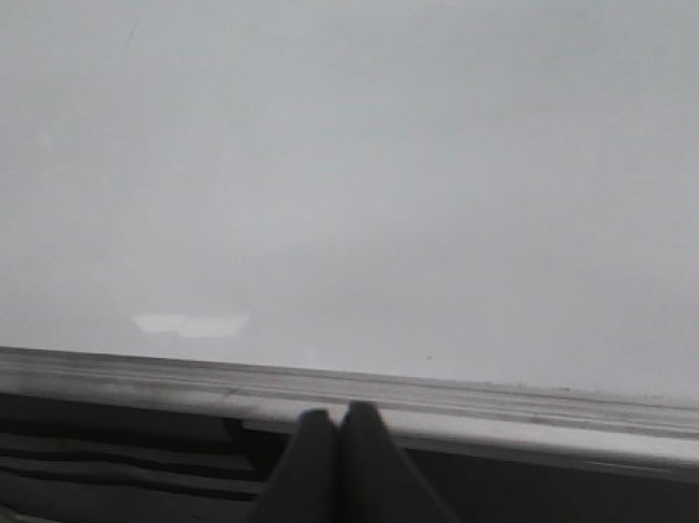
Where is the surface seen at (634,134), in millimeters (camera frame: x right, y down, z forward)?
(85, -38, 218)

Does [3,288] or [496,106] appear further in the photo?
[3,288]

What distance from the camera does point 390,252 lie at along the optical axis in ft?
0.83

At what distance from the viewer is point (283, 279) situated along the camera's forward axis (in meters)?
0.27

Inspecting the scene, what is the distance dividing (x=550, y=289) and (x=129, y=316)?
16.9cm

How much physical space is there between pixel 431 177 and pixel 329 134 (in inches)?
1.61

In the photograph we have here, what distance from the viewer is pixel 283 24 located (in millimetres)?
261

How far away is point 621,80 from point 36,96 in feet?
0.76

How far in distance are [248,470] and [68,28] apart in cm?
29.5

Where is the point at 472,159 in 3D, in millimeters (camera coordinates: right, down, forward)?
(40, -33, 238)

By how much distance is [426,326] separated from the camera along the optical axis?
249mm

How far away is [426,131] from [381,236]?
3.9 centimetres

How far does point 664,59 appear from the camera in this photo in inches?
8.38

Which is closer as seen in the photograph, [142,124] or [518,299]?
[518,299]

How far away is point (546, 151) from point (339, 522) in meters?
0.16

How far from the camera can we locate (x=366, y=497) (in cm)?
8.5

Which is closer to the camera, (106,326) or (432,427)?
(432,427)

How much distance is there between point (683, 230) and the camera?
0.21 m

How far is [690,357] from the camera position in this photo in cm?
21.6

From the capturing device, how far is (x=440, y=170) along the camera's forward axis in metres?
0.24

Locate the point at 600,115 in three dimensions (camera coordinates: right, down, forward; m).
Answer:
(0.076, -0.044, 0.221)

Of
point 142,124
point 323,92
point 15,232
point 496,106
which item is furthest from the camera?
point 15,232

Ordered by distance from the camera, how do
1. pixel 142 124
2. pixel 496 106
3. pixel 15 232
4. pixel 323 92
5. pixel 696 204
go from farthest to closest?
pixel 15 232
pixel 142 124
pixel 323 92
pixel 496 106
pixel 696 204
